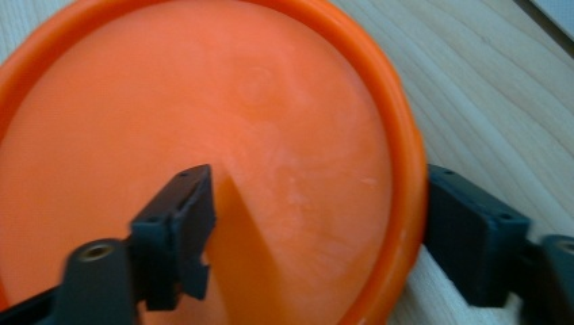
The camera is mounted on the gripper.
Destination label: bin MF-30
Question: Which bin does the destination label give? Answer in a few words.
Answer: MF-30

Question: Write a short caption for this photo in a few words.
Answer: Gripper over a round orange object

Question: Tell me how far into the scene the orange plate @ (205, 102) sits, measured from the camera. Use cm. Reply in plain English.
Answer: 10.3 cm or so.

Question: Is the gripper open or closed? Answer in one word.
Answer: Open

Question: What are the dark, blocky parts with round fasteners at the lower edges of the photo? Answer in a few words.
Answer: The gripper's fingers

